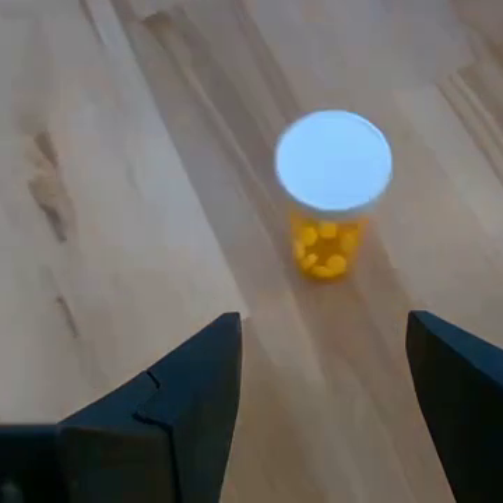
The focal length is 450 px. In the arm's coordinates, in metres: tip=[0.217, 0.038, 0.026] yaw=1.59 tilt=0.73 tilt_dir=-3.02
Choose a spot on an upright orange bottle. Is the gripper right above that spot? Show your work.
Upright orange bottle: pixel (331, 196)
Spot straight below the gripper: (332, 355)
Gap right in the picture: about 0.000 m
Gap up in the picture: about 0.025 m
Picture right, in the arm's axes = (cos(yaw), sin(yaw)) = (cos(1.59), sin(1.59)) = (-0.019, 1.000)
Picture up, in the arm's axes = (-sin(yaw), cos(yaw)) = (-1.000, -0.019)
Move = gap right * picture right + gap up * picture up = 0.000 * (-0.019, 1.000) + 0.025 * (-1.000, -0.019) = (-0.025, 0.000) m
New position = tip + move = (0.217, 0.038) + (-0.025, 0.000) = (0.192, 0.038) m
Length of the move = sqrt((-0.025)^2 + 0.000^2) = 0.025 m
Lined up (within 0.02 m)? 0.025 >= 0.02, so no
